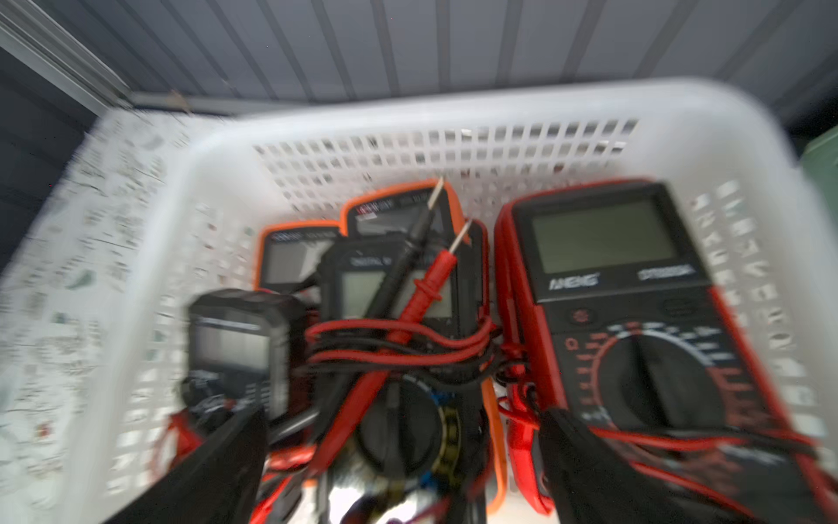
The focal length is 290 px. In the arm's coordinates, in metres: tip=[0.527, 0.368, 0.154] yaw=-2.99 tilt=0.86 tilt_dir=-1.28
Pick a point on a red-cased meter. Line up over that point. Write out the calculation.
Red-cased meter: at (626, 317)
Where the gripper would land: (425, 413)
Offset right in the picture ≈ 0.091 m
Offset up in the picture ≈ 0.038 m
Picture right, in the arm's axes = (cos(yaw), sin(yaw)) = (cos(-2.99), sin(-2.99)) = (-0.989, -0.151)
Picture up, in the arm's axes = (-sin(yaw), cos(yaw)) = (0.151, -0.989)
Move = offset right · picture right + offset up · picture up = 0.091 · (-0.989, -0.151) + 0.038 · (0.151, -0.989) = (-0.084, -0.051) m
New position = tip + move = (0.527, 0.368) + (-0.084, -0.051) = (0.443, 0.317) m
Distance to move = √((-0.084)² + (-0.051)²) = 0.098 m
Lined up already (within 0.02 m)? 0.098 ≥ 0.02, so no
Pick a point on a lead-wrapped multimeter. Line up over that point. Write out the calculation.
Lead-wrapped multimeter: at (398, 435)
Where the gripper would land: (425, 413)
Offset right in the picture ≈ -0.014 m
Offset up in the picture ≈ -0.010 m
Picture right, in the arm's axes = (cos(yaw), sin(yaw)) = (cos(-2.99), sin(-2.99)) = (-0.989, -0.151)
Picture up, in the arm's axes = (-sin(yaw), cos(yaw)) = (0.151, -0.989)
Move = offset right · picture right + offset up · picture up = -0.014 · (-0.989, -0.151) + (-0.010) · (0.151, -0.989) = (0.012, 0.012) m
New position = tip + move = (0.527, 0.368) + (0.012, 0.012) = (0.539, 0.380) m
Distance to move = √(0.012² + 0.012²) = 0.017 m
Lined up already (within 0.02 m)? 0.017 < 0.02, so yes
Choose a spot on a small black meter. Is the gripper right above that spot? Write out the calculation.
Small black meter: at (241, 345)
Where the gripper would land: (425, 413)
Offset right in the picture ≈ -0.093 m
Offset up in the picture ≈ 0.028 m
Picture right, in the arm's axes = (cos(yaw), sin(yaw)) = (cos(-2.99), sin(-2.99)) = (-0.989, -0.151)
Picture up, in the arm's axes = (-sin(yaw), cos(yaw)) = (0.151, -0.989)
Move = offset right · picture right + offset up · picture up = -0.093 · (-0.989, -0.151) + 0.028 · (0.151, -0.989) = (0.096, -0.014) m
New position = tip + move = (0.527, 0.368) + (0.096, -0.014) = (0.623, 0.354) m
Distance to move = √(0.096² + (-0.014)²) = 0.097 m
Lined up (within 0.02 m)? 0.097 ≥ 0.02, so no
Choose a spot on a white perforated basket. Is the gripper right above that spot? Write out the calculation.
White perforated basket: at (453, 105)
Where the gripper would land: (425, 413)
Offset right in the picture ≈ 0.021 m
Offset up in the picture ≈ 0.164 m
Picture right, in the arm's axes = (cos(yaw), sin(yaw)) = (cos(-2.99), sin(-2.99)) = (-0.989, -0.151)
Picture up, in the arm's axes = (-sin(yaw), cos(yaw)) = (0.151, -0.989)
Move = offset right · picture right + offset up · picture up = 0.021 · (-0.989, -0.151) + 0.164 · (0.151, -0.989) = (0.004, -0.165) m
New position = tip + move = (0.527, 0.368) + (0.004, -0.165) = (0.531, 0.203) m
Distance to move = √(0.004² + (-0.165)²) = 0.165 m
Lined up (within 0.02 m)? 0.165 ≥ 0.02, so no
